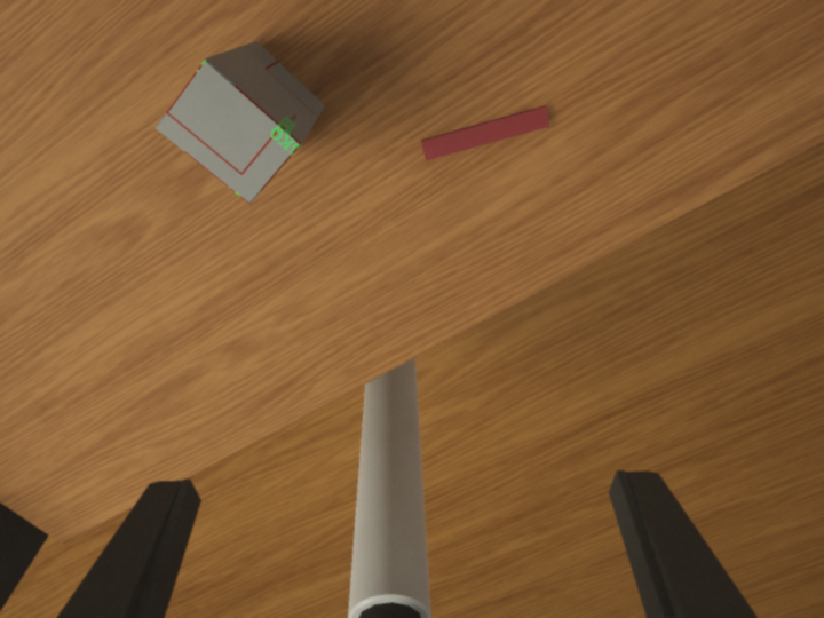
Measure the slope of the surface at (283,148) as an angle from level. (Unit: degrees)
0°
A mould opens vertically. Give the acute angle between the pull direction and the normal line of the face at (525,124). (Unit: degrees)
0°
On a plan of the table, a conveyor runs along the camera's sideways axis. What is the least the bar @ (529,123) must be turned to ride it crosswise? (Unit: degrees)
78°
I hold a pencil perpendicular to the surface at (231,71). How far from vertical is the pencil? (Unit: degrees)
90°
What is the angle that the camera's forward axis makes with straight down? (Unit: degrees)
30°
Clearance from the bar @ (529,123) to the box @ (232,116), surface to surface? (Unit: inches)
2.5 inches
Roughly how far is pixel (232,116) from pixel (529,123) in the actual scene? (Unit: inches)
7.5 inches
